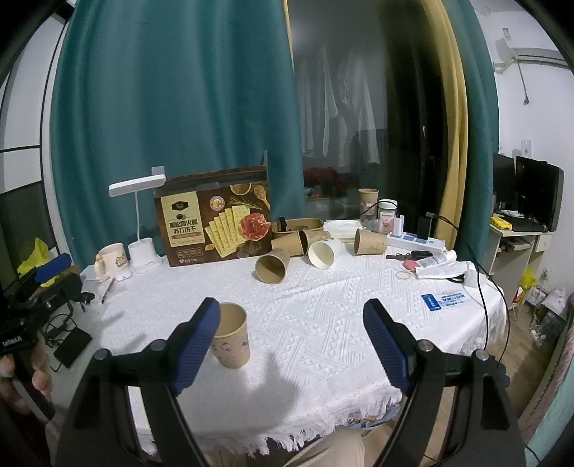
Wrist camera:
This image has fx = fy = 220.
What's the straight distance from the spot at pixel (212, 363) over to the spot at pixel (176, 106)? Measure in centimetres. 69.1 centimeters
In this picture, how far from the camera is the spot at pixel (176, 106)? Measure in centimetres. 52.2 centimeters
Depth reading at the spot at pixel (227, 153)? Measure in centimetres. 66.2 centimeters
